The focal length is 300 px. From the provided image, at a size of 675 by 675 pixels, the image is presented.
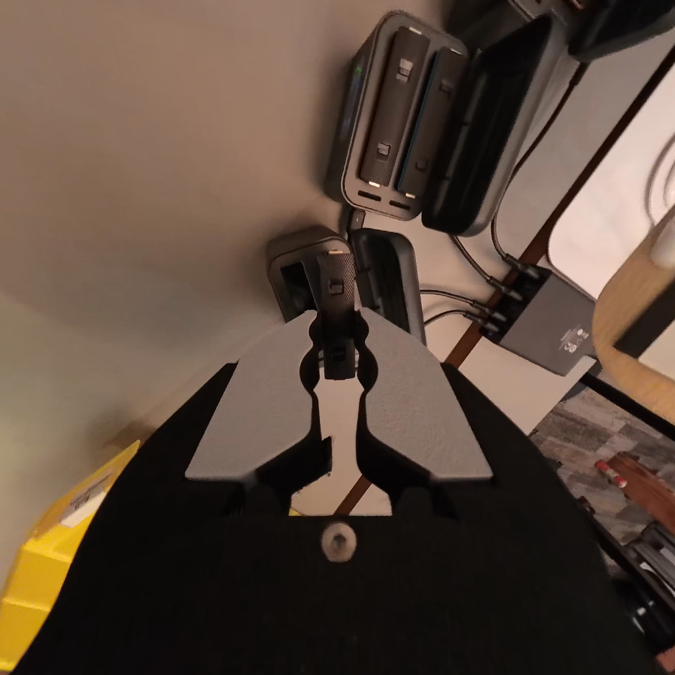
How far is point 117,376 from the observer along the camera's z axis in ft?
0.703

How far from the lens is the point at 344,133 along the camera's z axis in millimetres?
148

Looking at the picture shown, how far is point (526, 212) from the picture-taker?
0.225m

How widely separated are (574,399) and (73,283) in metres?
1.963

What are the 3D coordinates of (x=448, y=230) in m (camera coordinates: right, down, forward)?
(0.052, -0.050, 0.139)

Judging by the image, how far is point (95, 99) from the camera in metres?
0.147

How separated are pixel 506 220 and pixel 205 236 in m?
0.217

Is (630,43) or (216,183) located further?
(216,183)

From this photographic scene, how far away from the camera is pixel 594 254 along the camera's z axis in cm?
25.2

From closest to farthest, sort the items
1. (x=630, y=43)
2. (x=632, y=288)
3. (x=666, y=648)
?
(x=630, y=43) < (x=632, y=288) < (x=666, y=648)

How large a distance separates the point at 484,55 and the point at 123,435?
0.327m

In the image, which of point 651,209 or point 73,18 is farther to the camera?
point 651,209

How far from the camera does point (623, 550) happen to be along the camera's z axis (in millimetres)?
1222

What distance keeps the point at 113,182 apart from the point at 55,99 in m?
0.039

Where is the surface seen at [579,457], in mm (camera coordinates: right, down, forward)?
(1480, 729, 1816)

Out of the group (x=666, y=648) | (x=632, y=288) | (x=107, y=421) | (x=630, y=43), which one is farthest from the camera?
(x=666, y=648)

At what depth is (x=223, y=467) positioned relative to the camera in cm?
6.6

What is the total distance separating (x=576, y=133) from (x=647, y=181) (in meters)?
0.083

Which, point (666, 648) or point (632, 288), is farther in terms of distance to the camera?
point (666, 648)

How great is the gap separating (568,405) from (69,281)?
6.464ft

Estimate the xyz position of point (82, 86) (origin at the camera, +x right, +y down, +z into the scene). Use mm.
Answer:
(-124, -122, 144)

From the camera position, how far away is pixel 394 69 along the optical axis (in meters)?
0.122

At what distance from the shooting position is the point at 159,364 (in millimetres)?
217
